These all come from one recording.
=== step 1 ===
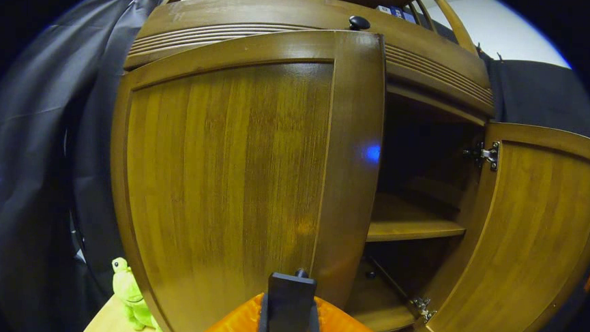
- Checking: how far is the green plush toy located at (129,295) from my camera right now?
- about 27.6cm
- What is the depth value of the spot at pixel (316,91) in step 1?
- about 14.4cm
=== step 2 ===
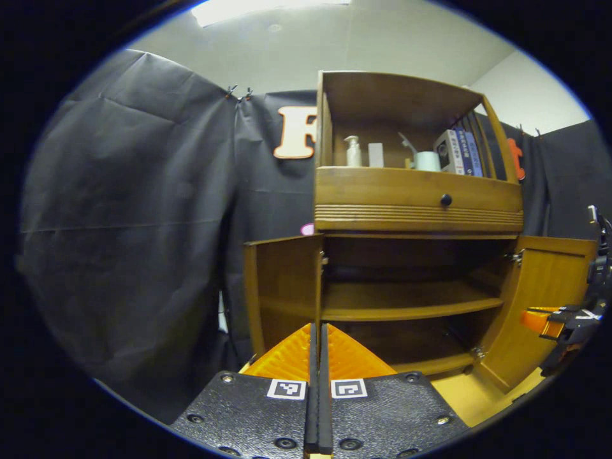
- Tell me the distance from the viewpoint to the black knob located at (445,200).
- about 34.5cm
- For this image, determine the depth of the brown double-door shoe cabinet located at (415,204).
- about 36.6cm
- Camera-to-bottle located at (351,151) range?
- about 63.3cm
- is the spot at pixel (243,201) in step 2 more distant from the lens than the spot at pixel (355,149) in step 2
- yep
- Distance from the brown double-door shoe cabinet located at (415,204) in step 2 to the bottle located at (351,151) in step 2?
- about 36.8cm
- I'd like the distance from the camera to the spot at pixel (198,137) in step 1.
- about 17.0cm
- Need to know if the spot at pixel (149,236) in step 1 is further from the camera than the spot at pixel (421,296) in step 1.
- nope
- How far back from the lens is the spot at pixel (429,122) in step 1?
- about 37.6cm
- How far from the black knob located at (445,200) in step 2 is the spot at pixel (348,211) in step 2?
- about 21.0cm
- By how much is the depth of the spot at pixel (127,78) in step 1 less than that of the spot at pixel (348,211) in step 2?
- 21.9cm
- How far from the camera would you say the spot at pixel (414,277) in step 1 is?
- about 39.2cm
